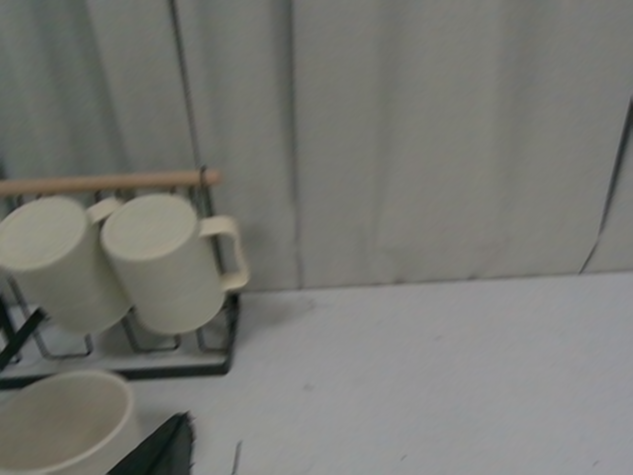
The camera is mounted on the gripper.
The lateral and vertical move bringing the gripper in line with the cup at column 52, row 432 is 22 centimeters to the left and 21 centimeters down.
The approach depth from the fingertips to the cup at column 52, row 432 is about 21 centimeters.
